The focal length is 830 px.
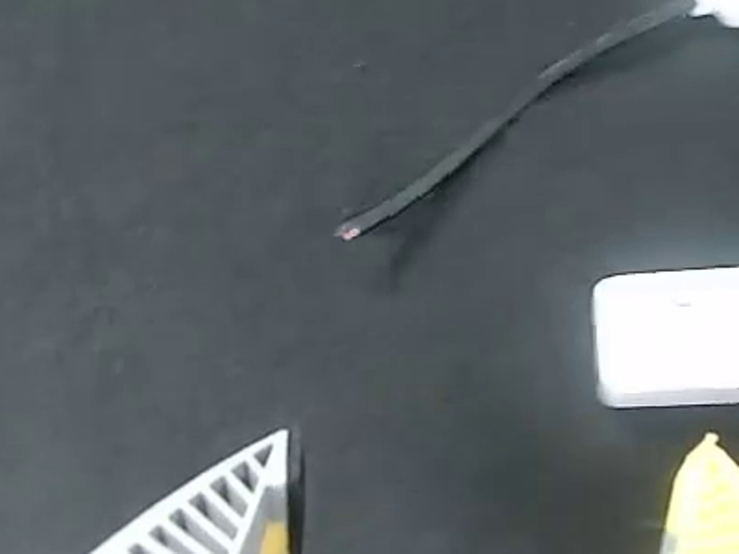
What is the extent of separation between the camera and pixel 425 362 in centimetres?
20.4

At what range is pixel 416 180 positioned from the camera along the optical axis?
21.8 centimetres

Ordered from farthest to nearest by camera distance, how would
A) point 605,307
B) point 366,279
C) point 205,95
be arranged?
point 205,95
point 366,279
point 605,307

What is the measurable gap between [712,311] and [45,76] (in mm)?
188

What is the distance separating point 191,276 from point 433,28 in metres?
0.10

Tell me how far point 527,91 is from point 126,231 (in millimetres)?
114

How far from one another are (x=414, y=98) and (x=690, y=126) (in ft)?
0.24

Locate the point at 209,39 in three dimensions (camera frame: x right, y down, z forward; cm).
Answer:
(-4.6, -6.8, 24.3)

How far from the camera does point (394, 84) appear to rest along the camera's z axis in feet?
0.77

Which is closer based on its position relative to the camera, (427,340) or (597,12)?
(427,340)

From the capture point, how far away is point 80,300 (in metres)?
0.21

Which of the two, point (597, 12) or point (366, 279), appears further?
point (597, 12)

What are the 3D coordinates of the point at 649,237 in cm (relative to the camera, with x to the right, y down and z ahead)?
(7.1, -1.0, 21.4)

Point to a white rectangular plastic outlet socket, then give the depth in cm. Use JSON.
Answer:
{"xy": [712, 338], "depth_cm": 18.0}

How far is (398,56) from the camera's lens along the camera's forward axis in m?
0.24

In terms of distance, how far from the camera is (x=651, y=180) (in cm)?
22.0

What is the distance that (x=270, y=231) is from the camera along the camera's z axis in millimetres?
220

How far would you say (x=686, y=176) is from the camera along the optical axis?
22.0 cm
